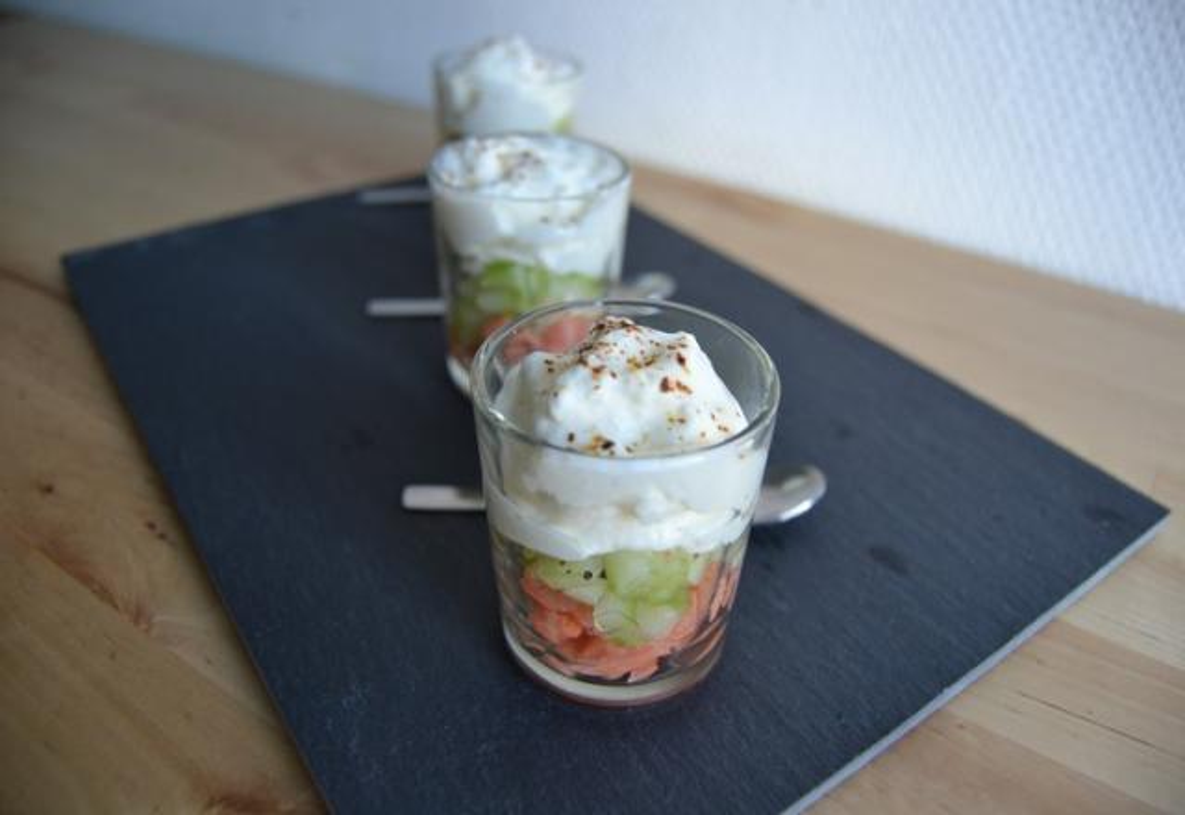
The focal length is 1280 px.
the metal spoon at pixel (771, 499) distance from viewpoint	34.7 cm.
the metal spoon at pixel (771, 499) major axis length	11.5 cm.
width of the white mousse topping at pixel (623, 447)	5.4 cm.
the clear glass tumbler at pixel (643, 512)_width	5.6 cm.
